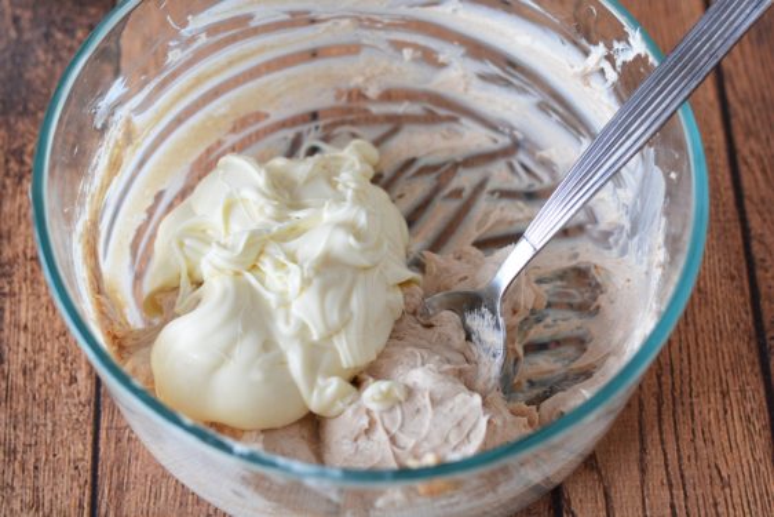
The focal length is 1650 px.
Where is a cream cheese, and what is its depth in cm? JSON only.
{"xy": [277, 287], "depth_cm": 48.2}
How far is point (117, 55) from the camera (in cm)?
50.0
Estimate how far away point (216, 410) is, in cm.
47.4
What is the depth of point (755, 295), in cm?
53.4
